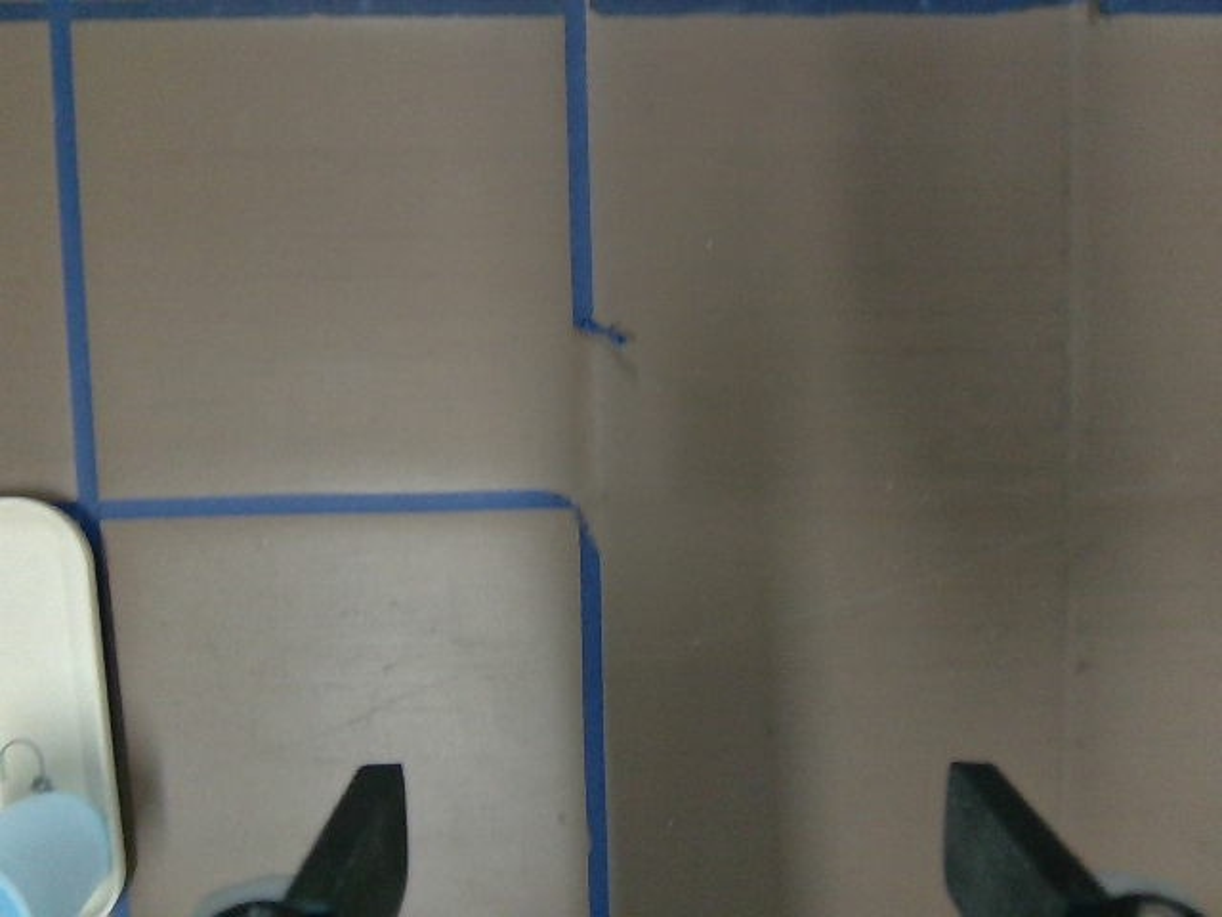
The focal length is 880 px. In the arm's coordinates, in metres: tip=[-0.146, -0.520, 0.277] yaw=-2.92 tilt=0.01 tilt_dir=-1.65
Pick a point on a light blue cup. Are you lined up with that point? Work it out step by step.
Light blue cup: at (52, 835)
Where the gripper would land: (638, 525)
Error right in the image ~ -0.273 m
Error up in the image ~ -0.135 m
Image right, in the arm's axes = (cos(yaw), sin(yaw)) = (cos(-2.92), sin(-2.92)) = (-0.976, -0.220)
Image up, in the arm's axes = (-sin(yaw), cos(yaw)) = (0.220, -0.976)
Move = error right * image right + error up * image up = -0.273 * (-0.976, -0.220) + (-0.135) * (0.220, -0.976) = (0.237, 0.192) m
Target = tip + move = (-0.146, -0.520) + (0.237, 0.192) = (0.091, -0.328) m
Length of the move = sqrt(0.237**2 + 0.192**2) = 0.305 m
Lined up (within 0.02 m)? 0.305 >= 0.02, so no
